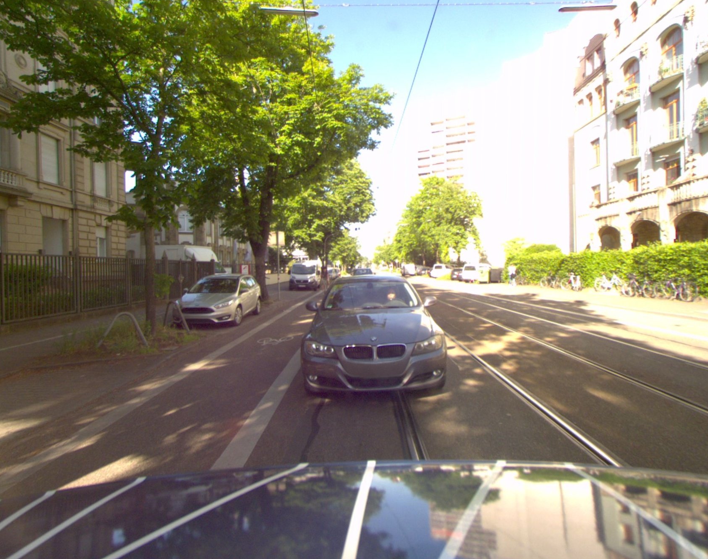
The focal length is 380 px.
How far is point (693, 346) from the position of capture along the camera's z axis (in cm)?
726

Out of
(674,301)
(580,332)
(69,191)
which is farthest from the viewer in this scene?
(69,191)

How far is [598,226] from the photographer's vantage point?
24.2m

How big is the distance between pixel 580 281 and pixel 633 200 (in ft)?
20.4

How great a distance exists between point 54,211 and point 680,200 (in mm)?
29869

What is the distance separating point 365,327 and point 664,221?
69.5ft

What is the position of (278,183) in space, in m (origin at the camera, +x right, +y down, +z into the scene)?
(-3.01, -3.96, 15.80)

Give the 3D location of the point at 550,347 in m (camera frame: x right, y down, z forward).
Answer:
(3.94, 1.35, 7.45)

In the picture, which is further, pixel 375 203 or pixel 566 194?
pixel 375 203

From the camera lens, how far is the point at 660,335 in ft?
27.5

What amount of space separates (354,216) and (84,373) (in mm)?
37091

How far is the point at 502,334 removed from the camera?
8997 millimetres

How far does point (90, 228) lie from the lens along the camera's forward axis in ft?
68.9

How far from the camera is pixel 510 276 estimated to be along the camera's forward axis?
26.3 m

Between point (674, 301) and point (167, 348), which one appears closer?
point (167, 348)

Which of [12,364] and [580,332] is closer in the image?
[12,364]

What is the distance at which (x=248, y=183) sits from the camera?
54.6 feet

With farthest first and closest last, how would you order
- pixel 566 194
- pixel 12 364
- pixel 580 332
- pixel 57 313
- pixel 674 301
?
pixel 566 194, pixel 674 301, pixel 57 313, pixel 580 332, pixel 12 364

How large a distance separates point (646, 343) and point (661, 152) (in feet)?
63.7

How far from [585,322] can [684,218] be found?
12.9 m

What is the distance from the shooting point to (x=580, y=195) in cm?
2951

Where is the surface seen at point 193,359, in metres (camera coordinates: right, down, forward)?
(-3.18, 1.61, 7.96)

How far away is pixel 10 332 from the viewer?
9.74 metres
